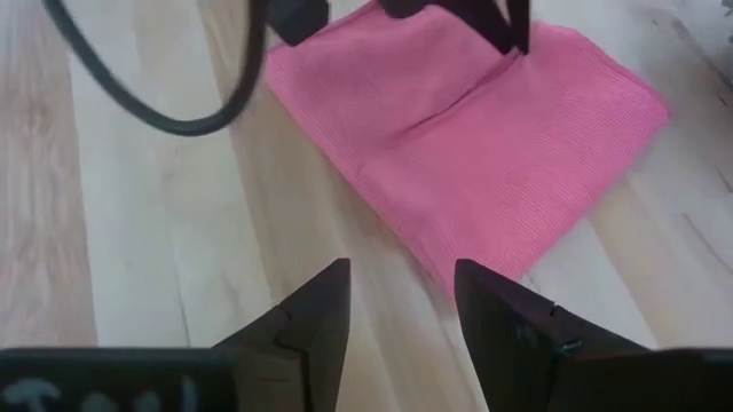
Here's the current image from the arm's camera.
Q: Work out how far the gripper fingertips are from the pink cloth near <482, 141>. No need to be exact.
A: 13 centimetres.
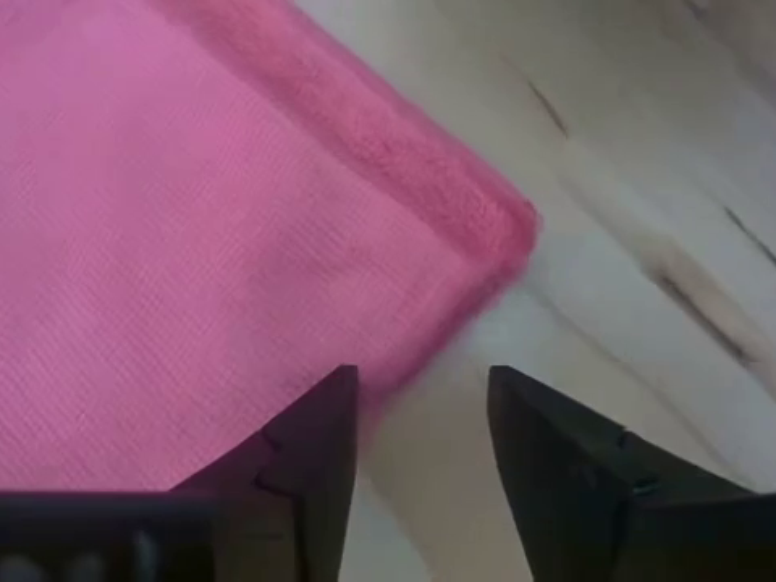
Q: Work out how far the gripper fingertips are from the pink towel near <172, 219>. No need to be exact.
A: 7 centimetres.
